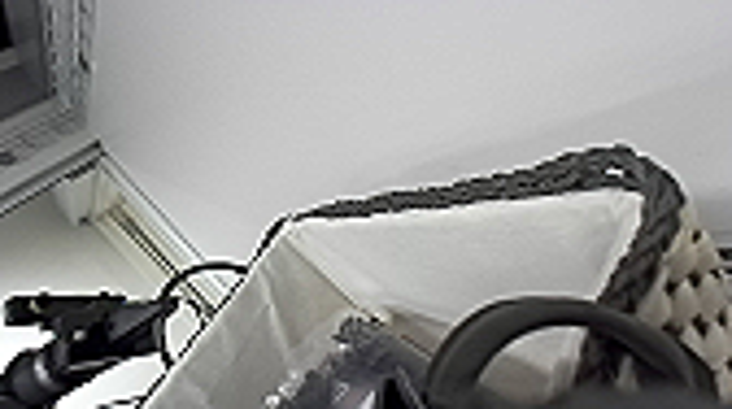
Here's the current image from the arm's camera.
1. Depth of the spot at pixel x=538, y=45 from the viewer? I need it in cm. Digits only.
33.5
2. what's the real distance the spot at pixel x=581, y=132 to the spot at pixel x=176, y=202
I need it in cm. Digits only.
119.1
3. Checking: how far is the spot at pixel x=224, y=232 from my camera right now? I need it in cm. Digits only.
115.1
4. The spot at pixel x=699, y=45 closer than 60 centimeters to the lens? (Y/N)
Y
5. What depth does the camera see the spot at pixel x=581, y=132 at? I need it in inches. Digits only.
14.0
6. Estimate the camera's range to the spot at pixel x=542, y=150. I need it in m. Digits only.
0.393
